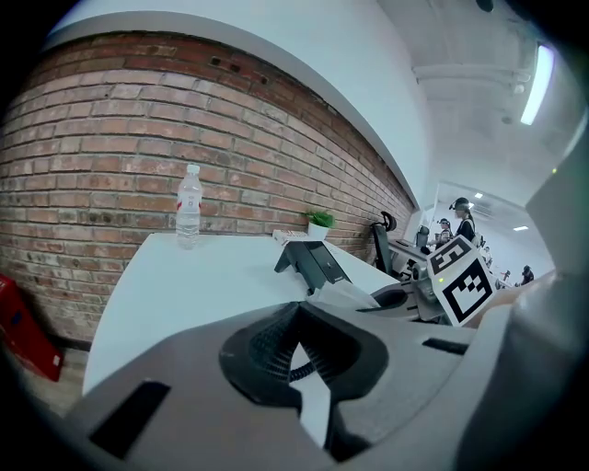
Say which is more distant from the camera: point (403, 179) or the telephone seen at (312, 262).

Point (403, 179)

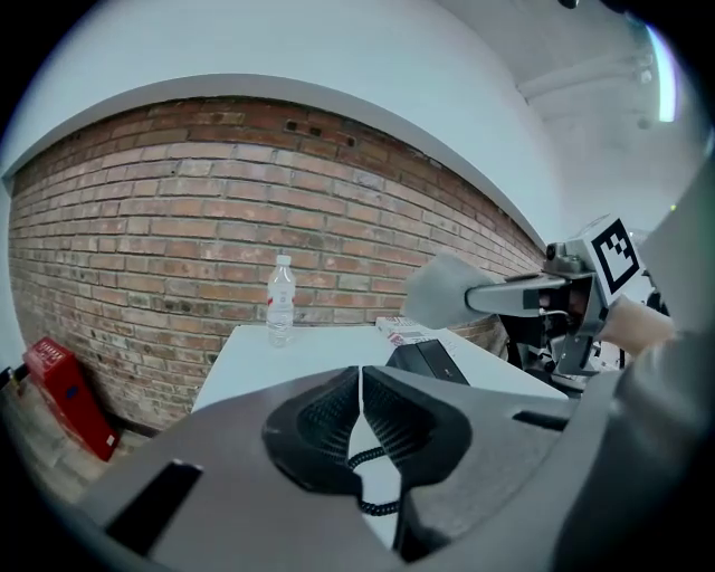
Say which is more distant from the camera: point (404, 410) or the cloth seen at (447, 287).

The cloth seen at (447, 287)

